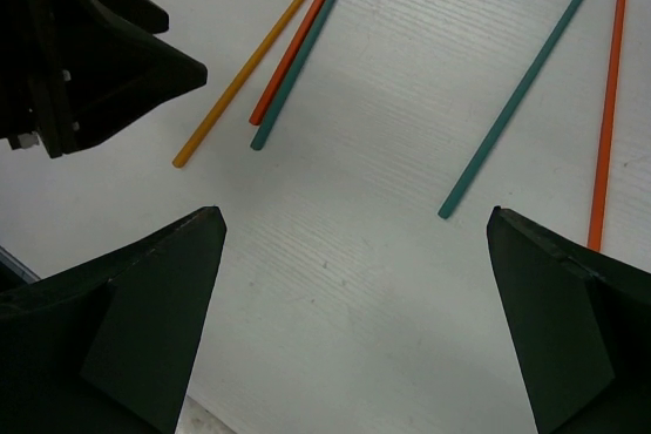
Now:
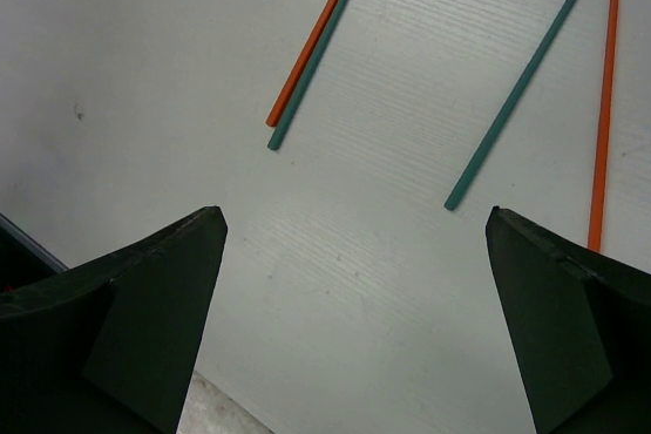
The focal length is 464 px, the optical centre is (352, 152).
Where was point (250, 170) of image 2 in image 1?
[231, 171]
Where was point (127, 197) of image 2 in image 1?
[96, 196]
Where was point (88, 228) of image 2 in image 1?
[53, 228]
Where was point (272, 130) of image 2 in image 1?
[256, 129]
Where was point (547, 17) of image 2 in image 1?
[550, 18]
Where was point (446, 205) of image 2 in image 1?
[440, 213]
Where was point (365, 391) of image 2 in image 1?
[351, 404]
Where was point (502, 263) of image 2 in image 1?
on the gripper
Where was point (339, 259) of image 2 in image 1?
[325, 267]
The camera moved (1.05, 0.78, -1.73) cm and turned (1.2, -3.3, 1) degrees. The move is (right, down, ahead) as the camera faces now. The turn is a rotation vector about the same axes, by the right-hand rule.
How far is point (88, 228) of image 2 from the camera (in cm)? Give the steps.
Same point in image 1: (53, 228)
Lens distortion: small
Corrected for the turn = (53, 228) rotated by (-1.2, 3.3, -1) degrees = (90, 240)
Shift in y = 240 - 228 = 12 px
Pixels from centre = 240 - 152 = 88 px
Depth = (focal length * move down - pixels from centre * move ahead) / shift = (464 * 0.78 - 88 * (-1.73)) / 12 = (361.92 - (-152.24)) / 12 = 514.16 / 12 = 42.8 cm
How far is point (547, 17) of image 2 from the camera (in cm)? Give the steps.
Same point in image 1: (550, 18)
Lens distortion: small
Corrected for the turn = (550, 18) rotated by (-1.2, 3.3, -1) degrees = (579, 21)
Shift in x = 579 - 547 = 32 px
Pixels from centre = 579 - 352 = 227 px
Depth = (focal length * move right - pixels from centre * move ahead) / shift = (464 * 1.05 - 227 * (-1.73)) / 32 = (487.2 - (-392.71)) / 32 = 879.91 / 32 = 27.5 cm
